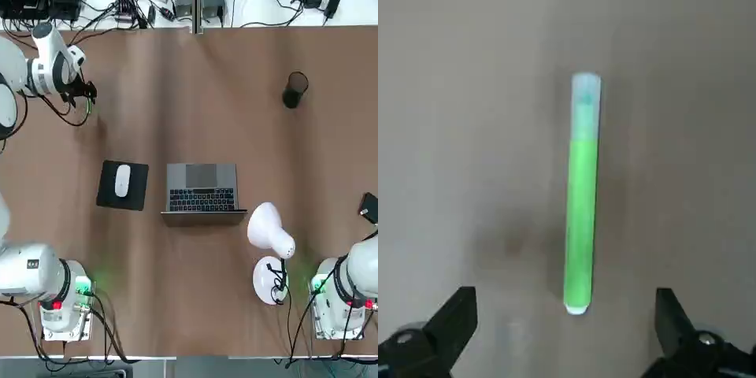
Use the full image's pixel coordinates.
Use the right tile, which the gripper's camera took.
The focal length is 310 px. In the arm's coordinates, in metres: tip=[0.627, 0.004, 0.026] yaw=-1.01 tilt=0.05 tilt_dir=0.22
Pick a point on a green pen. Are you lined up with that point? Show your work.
Green pen: at (583, 197)
Going straight down, the gripper lands at: (569, 280)
Offset right in the image ≈ 0.007 m
Offset up in the image ≈ 0.047 m
Image right, in the arm's axes = (cos(yaw), sin(yaw)) = (cos(-1.01), sin(-1.01)) = (0.532, -0.847)
Image up, in the arm's axes = (-sin(yaw), cos(yaw)) = (0.847, 0.532)
Move = offset right * image right + offset up * image up = 0.007 * (0.532, -0.847) + 0.047 * (0.847, 0.532) = (0.044, 0.019) m
Target = tip + move = (0.627, 0.004) + (0.044, 0.019) = (0.671, 0.023) m
Distance to move = sqrt(0.044^2 + 0.019^2) = 0.048 m
Lined up (within 0.02 m)? 0.048 >= 0.02, so no
